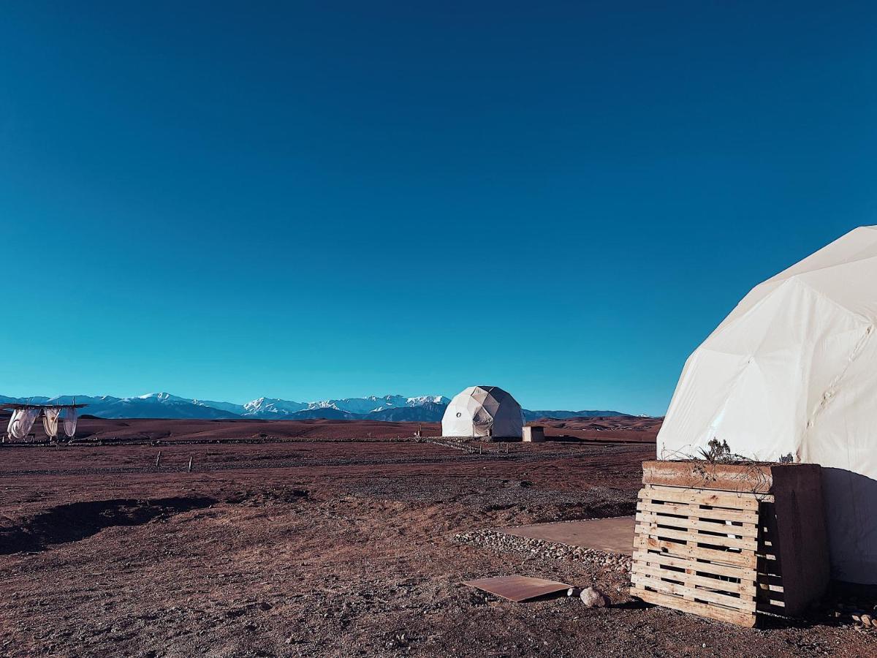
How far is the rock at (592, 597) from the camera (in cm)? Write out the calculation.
Opposite edges: (579, 597), (608, 597)
Real span ~ 34.1 cm
Apparent span = 608 - 579 = 29 px
Focal length ~ 570 px
Depth = focal length * real span / apparent span = 570 * 34.1 / 29 = 670.2 cm
